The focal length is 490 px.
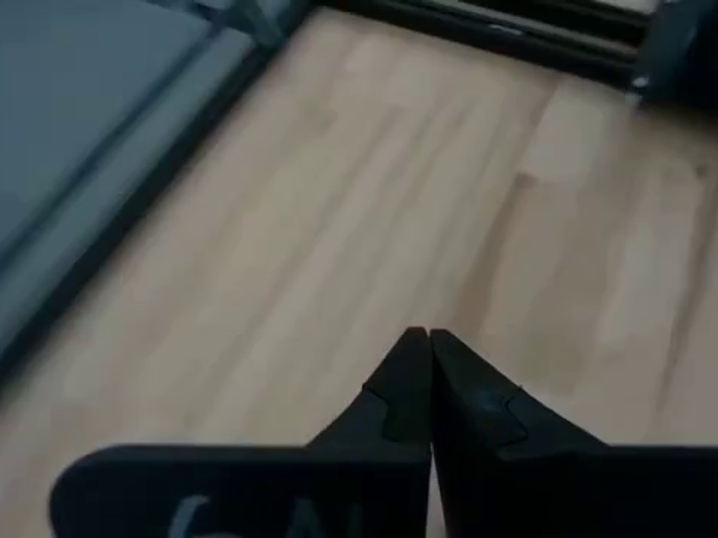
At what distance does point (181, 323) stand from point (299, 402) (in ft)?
0.358

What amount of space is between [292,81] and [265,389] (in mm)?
289

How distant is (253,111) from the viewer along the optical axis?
1.469 feet

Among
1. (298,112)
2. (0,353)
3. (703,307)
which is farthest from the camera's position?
(298,112)

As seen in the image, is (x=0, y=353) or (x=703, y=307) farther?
(x=0, y=353)

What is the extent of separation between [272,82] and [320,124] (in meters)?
0.074

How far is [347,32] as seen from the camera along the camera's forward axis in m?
0.481

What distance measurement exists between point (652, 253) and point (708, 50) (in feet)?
0.541

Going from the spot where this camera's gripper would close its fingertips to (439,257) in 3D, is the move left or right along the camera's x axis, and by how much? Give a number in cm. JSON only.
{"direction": "right", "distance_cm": 4.2}

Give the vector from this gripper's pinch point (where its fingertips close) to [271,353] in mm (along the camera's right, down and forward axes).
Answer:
(-77, 38, 231)

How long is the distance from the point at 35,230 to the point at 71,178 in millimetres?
54

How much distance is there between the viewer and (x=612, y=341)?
30.9 cm

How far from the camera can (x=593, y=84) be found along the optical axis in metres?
0.410

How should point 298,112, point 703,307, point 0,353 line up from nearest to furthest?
point 703,307 → point 0,353 → point 298,112

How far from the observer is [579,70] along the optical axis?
416 millimetres

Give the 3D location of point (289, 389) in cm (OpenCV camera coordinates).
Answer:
(-4.6, 8.0, 32.6)

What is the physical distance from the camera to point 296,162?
0.414 m

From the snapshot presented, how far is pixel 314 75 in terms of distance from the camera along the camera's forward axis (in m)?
0.459

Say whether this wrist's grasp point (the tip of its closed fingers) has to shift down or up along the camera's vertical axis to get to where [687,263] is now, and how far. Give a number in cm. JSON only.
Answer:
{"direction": "up", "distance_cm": 2.4}

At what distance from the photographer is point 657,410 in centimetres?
28.6

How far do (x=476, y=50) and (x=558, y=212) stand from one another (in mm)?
190

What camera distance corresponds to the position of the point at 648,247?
0.335 metres

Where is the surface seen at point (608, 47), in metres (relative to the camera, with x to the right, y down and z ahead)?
(0.220, -0.196, 0.413)

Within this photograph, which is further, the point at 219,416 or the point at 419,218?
the point at 419,218

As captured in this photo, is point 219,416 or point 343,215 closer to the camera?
point 219,416

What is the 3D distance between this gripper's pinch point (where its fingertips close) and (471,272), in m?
0.246

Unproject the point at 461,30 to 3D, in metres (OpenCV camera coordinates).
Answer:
(0.097, -0.224, 0.449)
